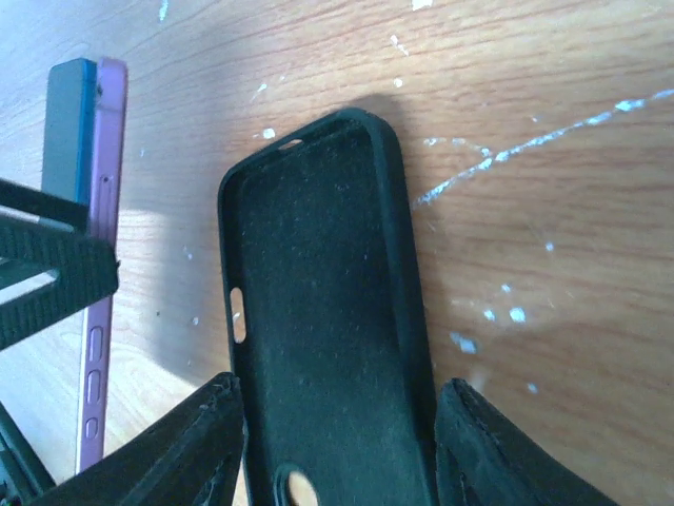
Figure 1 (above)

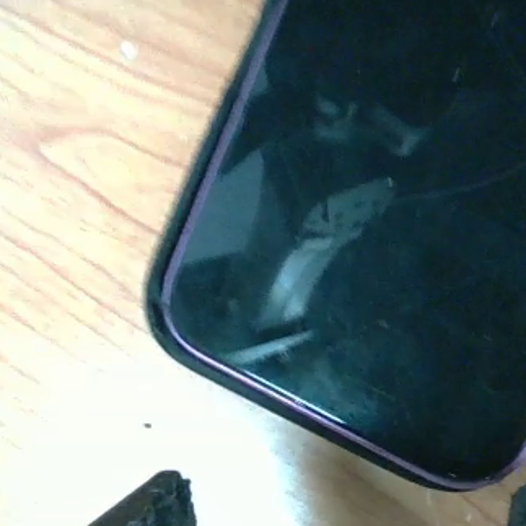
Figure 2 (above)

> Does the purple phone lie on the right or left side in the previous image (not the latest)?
Left
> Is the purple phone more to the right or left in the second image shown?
Right
